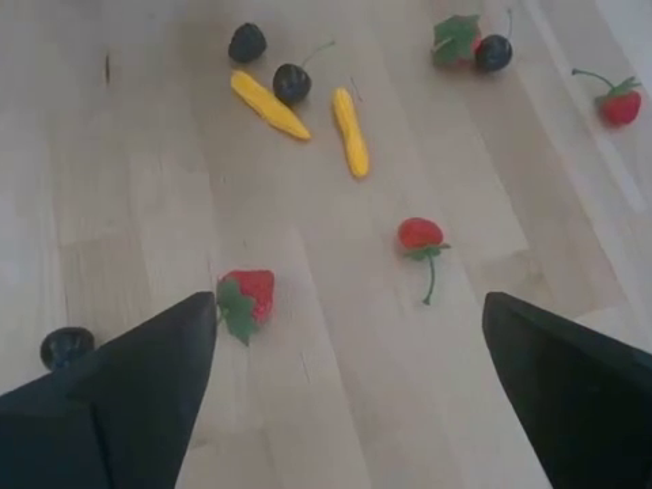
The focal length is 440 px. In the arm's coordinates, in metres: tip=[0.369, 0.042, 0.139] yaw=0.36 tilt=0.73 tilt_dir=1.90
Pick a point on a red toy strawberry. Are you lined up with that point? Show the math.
Red toy strawberry: at (243, 291)
Where the gripper would land if it went straight down: (329, 370)
Error right in the picture: about -0.046 m
Error up in the picture: about 0.037 m
Picture right, in the arm's axes = (cos(yaw), sin(yaw)) = (cos(0.36), sin(0.36)) = (0.936, 0.352)
Picture up, in the arm's axes = (-sin(yaw), cos(yaw)) = (-0.352, 0.936)
Move = error right * picture right + error up * picture up = -0.046 * (0.936, 0.352) + 0.037 * (-0.352, 0.936) = (-0.056, 0.018) m
New position = tip + move = (0.369, 0.042) + (-0.056, 0.018) = (0.313, 0.060) m
Length of the move = sqrt((-0.056)^2 + 0.018^2) = 0.059 m
Lined up (within 0.02 m)? 0.059 >= 0.02, so no
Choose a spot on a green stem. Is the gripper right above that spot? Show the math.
Green stem: at (576, 72)
Where the gripper would land if it went straight down: (329, 370)
Error right in the picture: about 0.188 m
Error up in the picture: about 0.218 m
Picture right, in the arm's axes = (cos(yaw), sin(yaw)) = (cos(0.36), sin(0.36)) = (0.936, 0.352)
Picture up, in the arm's axes = (-sin(yaw), cos(yaw)) = (-0.352, 0.936)
Move = error right * picture right + error up * picture up = 0.188 * (0.936, 0.352) + 0.218 * (-0.352, 0.936) = (0.099, 0.270) m
New position = tip + move = (0.369, 0.042) + (0.099, 0.270) = (0.468, 0.312) m
Length of the move = sqrt(0.099^2 + 0.270^2) = 0.288 m
Lined up (within 0.02 m)? 0.288 >= 0.02, so no
